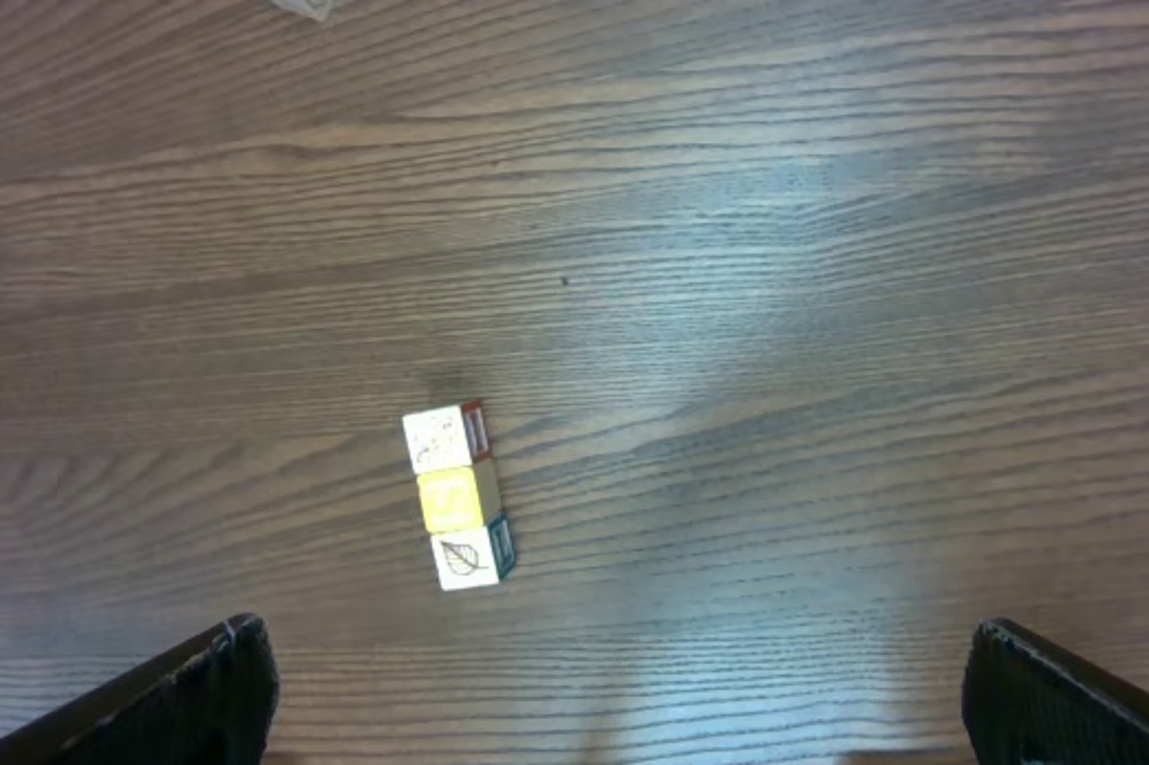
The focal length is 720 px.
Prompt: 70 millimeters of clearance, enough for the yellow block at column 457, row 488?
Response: yep

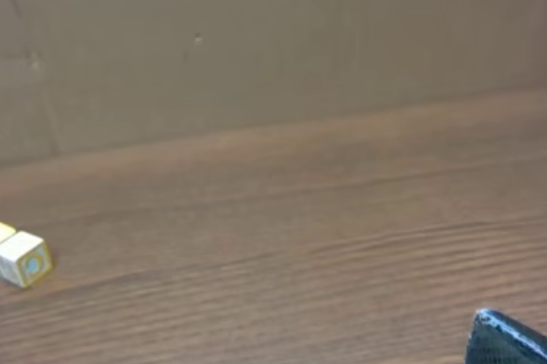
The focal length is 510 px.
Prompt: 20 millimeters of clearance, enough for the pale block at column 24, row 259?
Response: nope

